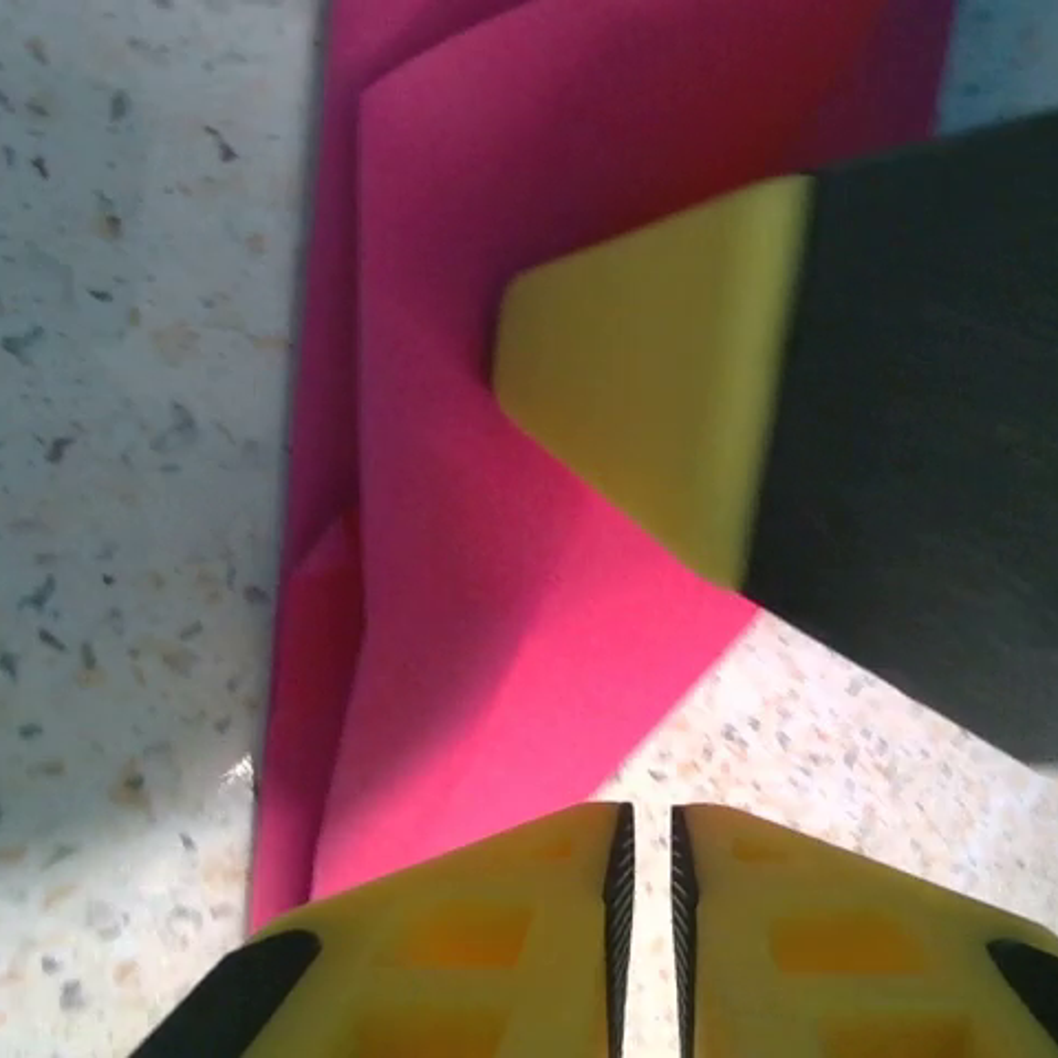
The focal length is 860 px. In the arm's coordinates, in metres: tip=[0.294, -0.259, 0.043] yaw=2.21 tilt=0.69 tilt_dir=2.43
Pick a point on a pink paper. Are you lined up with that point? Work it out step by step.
Pink paper: at (488, 640)
Going straight down, the gripper lands at: (506, 717)
Error right in the picture: about -0.002 m
Error up in the picture: about 0.013 m
Picture right, in the arm's axes = (cos(yaw), sin(yaw)) = (cos(2.21), sin(2.21)) = (-0.597, 0.803)
Picture up, in the arm's axes = (-sin(yaw), cos(yaw)) = (-0.803, -0.597)
Move = error right * picture right + error up * picture up = -0.002 * (-0.597, 0.803) + 0.013 * (-0.803, -0.597) = (-0.009, -0.009) m
Goal = tip + move = (0.294, -0.259) + (-0.009, -0.009) = (0.285, -0.268) m
Length of the move = sqrt((-0.009)^2 + (-0.009)^2) = 0.013 m
Lined up (within 0.02 m)? 0.013 < 0.02, so yes
